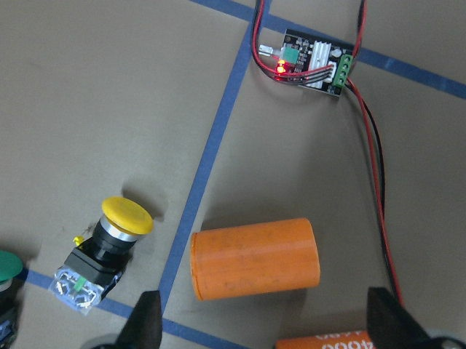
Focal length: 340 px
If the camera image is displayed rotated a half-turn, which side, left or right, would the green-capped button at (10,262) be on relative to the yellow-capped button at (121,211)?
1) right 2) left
1
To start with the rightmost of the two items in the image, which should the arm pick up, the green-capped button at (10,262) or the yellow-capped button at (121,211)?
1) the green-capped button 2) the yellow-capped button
2
